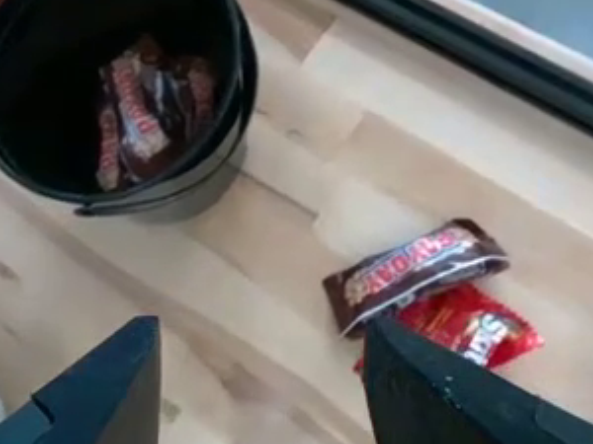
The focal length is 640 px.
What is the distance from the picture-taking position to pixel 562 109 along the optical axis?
0.393 meters

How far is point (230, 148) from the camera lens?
1.068 feet

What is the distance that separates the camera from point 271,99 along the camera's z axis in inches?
16.67

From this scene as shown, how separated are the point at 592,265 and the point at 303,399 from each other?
0.583 feet

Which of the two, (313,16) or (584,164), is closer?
(584,164)

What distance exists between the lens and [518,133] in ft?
1.314

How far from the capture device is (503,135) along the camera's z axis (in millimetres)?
401

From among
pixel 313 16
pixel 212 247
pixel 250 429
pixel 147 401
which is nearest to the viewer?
pixel 147 401

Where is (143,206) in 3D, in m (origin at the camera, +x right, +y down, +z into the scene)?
(-0.075, -0.008, 0.306)

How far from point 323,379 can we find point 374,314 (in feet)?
0.166

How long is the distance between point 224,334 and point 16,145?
0.163 m

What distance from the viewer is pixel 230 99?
0.300 meters

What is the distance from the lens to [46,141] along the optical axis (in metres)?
0.372

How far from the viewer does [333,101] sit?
41.8 centimetres

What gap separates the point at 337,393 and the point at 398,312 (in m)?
0.059

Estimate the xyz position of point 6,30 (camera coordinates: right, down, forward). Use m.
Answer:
(-0.157, -0.104, 0.336)

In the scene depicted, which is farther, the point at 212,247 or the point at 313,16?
the point at 313,16
